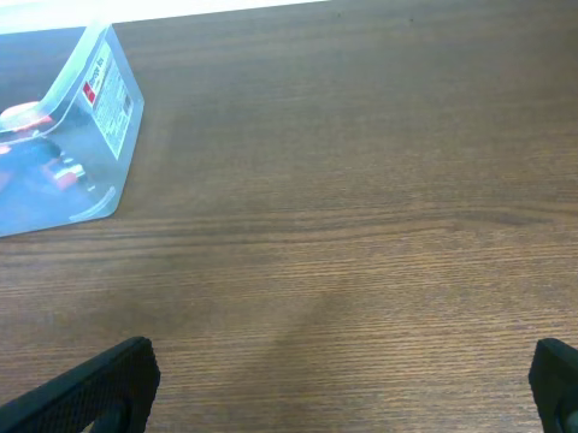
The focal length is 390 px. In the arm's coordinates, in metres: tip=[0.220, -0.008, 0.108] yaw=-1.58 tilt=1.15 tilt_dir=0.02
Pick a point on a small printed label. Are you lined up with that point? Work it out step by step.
Small printed label: at (102, 84)
Going straight down, the gripper lands: below the image
Offset right in the image ≈ -0.185 m
Offset up in the image ≈ 0.230 m
Image right, in the arm's axes = (cos(yaw), sin(yaw)) = (cos(-1.58), sin(-1.58)) = (-0.009, -1.000)
Image up, in the arm's axes = (-sin(yaw), cos(yaw)) = (1.000, -0.009)
Move = offset right · image right + offset up · image up = -0.185 · (-0.009, -1.000) + 0.230 · (1.000, -0.009) = (0.232, 0.183) m
New position = tip + move = (0.220, -0.008) + (0.232, 0.183) = (0.452, 0.175) m
Distance to move = √(0.232² + 0.183²) = 0.295 m
Lined up (within 0.02 m)? 0.295 ≥ 0.02, so no
